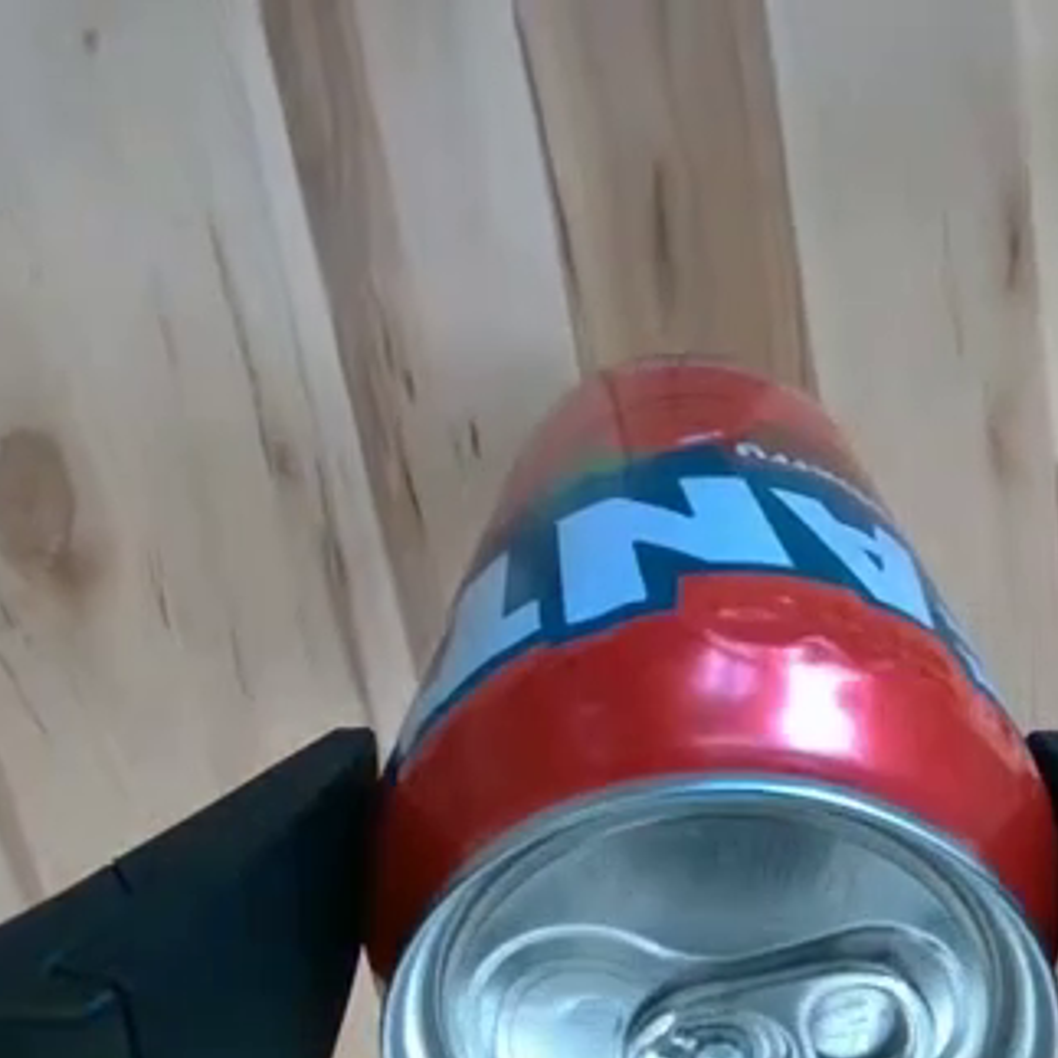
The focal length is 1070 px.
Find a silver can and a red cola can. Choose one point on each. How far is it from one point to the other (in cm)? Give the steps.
Silver can: pixel (725, 984), depth ≈ 8.2 cm
Red cola can: pixel (718, 836), depth ≈ 7.8 cm
Difference across the image ≈ 1.3 cm
Depth difference = 8.2 − 7.8 = 0.4 cm
Straight-line distance = √(difference across the image² + depth difference²) = √(1.3² + 0.4²) = 1.4 cm
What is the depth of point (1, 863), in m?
0.22
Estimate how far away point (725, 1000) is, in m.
0.08
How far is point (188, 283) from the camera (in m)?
0.20
